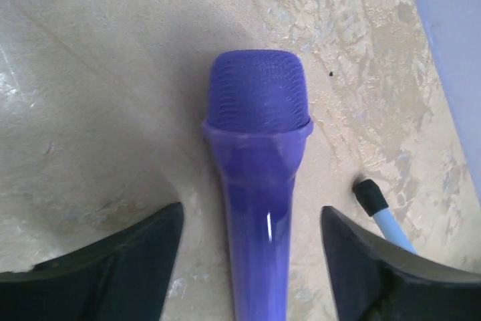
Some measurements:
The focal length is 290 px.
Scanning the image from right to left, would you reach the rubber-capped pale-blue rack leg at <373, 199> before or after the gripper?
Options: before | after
before
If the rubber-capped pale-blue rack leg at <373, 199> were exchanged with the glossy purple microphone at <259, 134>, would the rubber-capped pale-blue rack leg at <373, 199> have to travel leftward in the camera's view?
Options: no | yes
yes
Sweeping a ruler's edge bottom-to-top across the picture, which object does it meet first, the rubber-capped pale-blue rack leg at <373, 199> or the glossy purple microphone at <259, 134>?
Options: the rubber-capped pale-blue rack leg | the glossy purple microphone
the rubber-capped pale-blue rack leg
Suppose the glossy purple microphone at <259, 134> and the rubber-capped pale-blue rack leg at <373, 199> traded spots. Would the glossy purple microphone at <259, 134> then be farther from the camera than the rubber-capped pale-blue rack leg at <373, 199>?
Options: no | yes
yes
